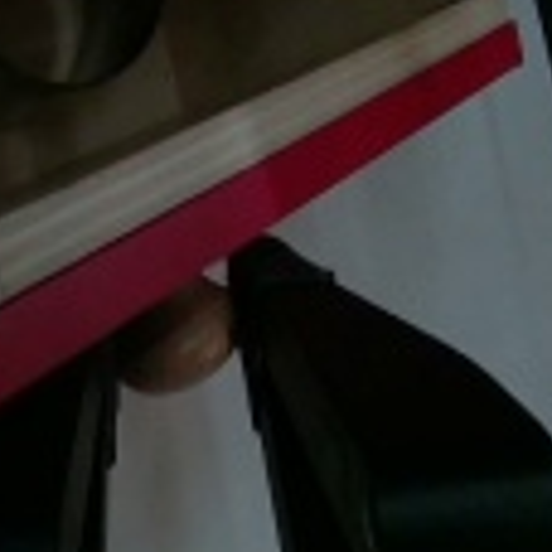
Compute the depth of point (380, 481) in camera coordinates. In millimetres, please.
78 mm.
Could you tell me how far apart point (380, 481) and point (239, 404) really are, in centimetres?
approx 12 cm
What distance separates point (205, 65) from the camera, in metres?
Roughly 0.18 m.
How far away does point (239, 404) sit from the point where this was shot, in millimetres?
I'd say 197 mm.
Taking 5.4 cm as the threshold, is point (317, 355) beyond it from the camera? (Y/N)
Y.
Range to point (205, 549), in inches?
I'd say 7 in.
